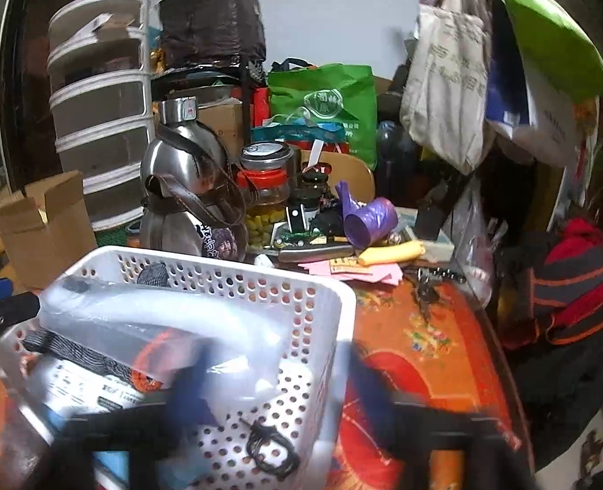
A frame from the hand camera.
Say the depth of the basket at 326,293. Use centimeters. Number only.
22.6

Measure the basket at 326,293 to point 364,308, straight line. Use centimeters. Number only.
16.5

Give me the depth of the bag at 175,324. Use centimeters. Number only.
13.5

Looking from the camera, how much further away is point 161,75 than point 265,182? Use centimeters. Number only.
28.1

Compare the depth of the black clip at 273,450 and point 197,276; which is closer to the camera?
black clip at 273,450

Quick check: how far is the black clip at 273,450 from the bag at 175,324? Use centimeters. Number only.
15.3

Point 364,281 is how far from point 161,75? Use centimeters. Number only.
90.1

